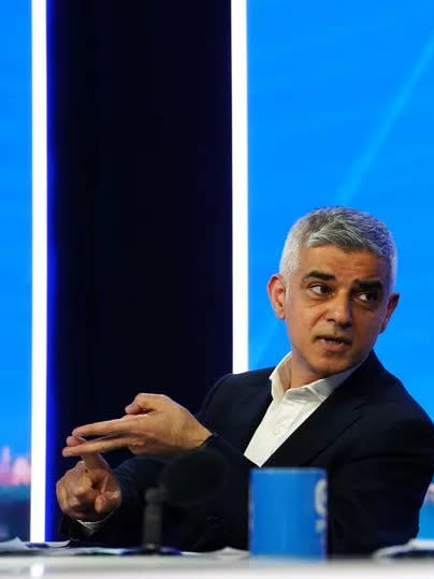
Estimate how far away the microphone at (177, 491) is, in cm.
383.8
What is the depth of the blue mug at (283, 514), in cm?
380.7
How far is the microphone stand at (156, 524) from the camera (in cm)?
390.2
